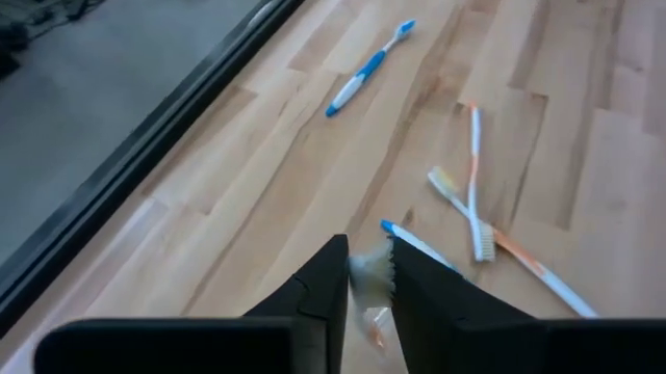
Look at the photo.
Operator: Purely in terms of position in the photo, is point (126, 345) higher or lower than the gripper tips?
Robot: Lower
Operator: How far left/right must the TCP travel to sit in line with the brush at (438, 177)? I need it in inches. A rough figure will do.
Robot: 3 right
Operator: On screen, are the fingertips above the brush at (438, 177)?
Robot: No
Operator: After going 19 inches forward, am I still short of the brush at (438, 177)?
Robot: No
